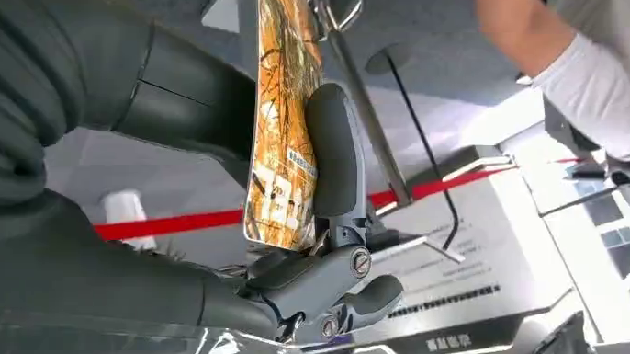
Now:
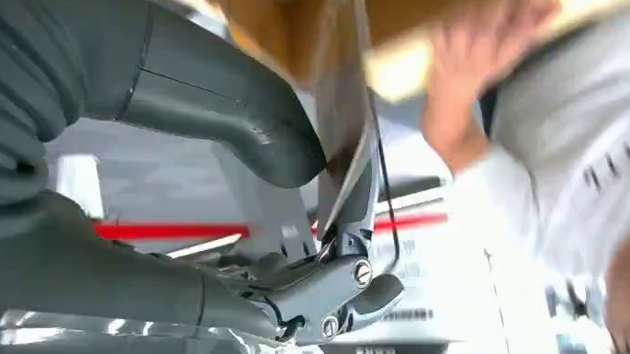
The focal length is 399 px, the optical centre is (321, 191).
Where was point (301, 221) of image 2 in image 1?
hidden
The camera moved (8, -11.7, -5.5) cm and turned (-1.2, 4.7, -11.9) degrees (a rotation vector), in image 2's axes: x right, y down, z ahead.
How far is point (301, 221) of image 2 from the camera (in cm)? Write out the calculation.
In image 1: hidden, so can't triangulate
Depth by eye ≈ 136.3 cm
